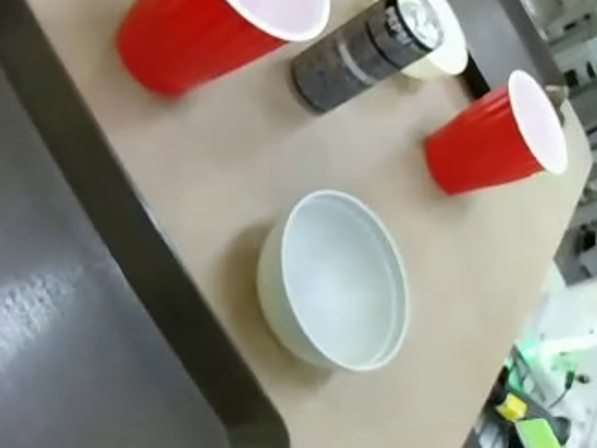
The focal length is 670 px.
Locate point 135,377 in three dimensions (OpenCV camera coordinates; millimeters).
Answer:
(-82, 77, 324)

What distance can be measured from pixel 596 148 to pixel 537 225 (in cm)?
176.6

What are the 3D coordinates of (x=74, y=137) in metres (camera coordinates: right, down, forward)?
(-0.114, -0.043, 0.325)

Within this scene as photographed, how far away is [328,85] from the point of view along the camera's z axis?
47.7 centimetres

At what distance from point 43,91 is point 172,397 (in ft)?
0.563

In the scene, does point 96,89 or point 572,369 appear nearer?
point 96,89

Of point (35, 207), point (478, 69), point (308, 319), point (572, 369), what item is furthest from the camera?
point (572, 369)

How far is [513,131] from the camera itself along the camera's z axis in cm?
53.0

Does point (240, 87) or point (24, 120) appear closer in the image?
point (24, 120)

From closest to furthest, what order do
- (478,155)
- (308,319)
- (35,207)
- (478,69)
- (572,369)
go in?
(35,207) < (308,319) < (478,155) < (478,69) < (572,369)

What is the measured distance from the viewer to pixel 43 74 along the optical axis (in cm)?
32.0

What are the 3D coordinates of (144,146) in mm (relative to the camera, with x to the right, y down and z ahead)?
(-89, -44, 379)

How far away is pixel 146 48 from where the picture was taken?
36.8 centimetres

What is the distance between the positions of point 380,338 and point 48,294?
0.215 metres

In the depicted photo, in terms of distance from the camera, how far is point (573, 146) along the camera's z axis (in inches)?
37.82

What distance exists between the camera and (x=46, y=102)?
1.061 feet

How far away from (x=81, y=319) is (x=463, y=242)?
39.5cm

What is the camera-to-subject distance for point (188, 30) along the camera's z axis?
34.0 centimetres

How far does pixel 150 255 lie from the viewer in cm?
33.5

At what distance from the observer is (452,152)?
581 millimetres

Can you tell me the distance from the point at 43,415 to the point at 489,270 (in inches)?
18.22

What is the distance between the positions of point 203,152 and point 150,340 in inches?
5.07

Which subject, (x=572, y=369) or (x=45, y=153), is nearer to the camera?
(x=45, y=153)
